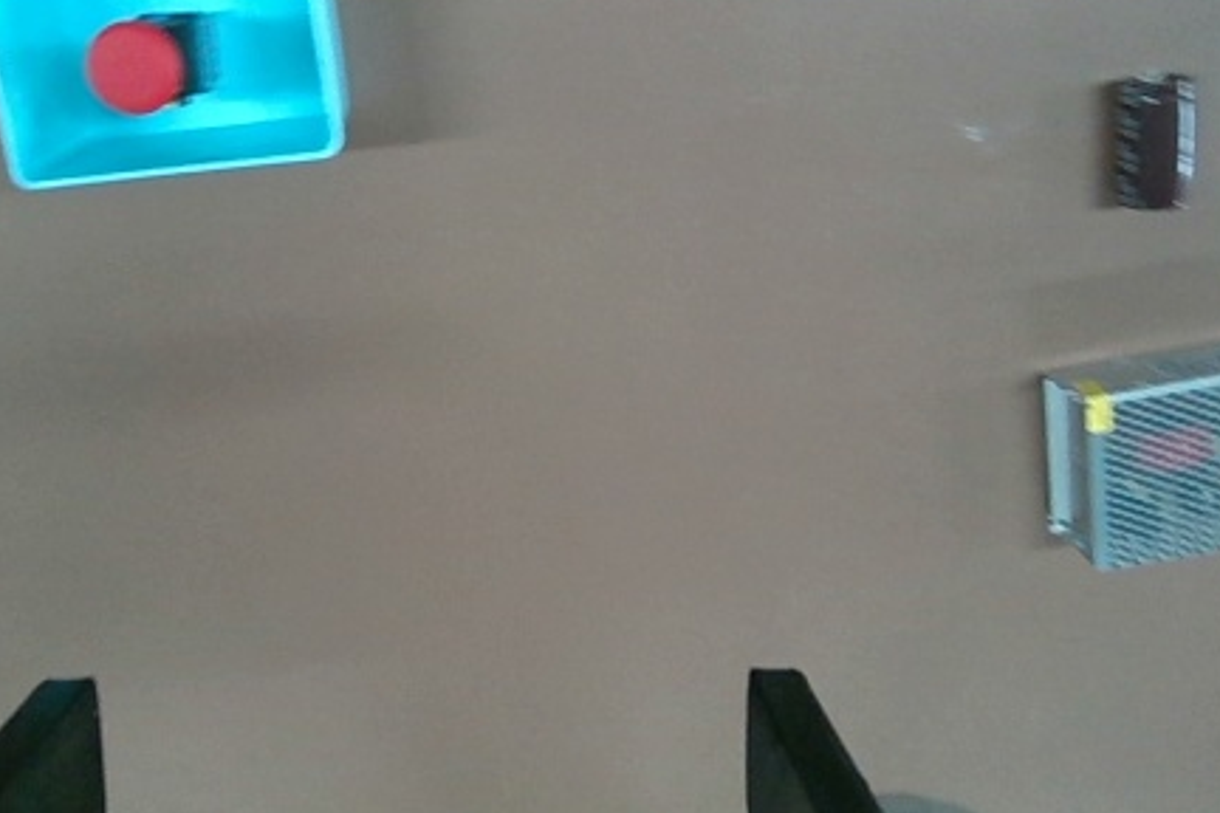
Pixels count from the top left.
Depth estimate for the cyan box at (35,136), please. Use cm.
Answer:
48.4 cm
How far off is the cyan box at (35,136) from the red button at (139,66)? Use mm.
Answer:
74 mm
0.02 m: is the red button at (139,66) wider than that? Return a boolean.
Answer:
True
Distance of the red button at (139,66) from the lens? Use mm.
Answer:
446 mm
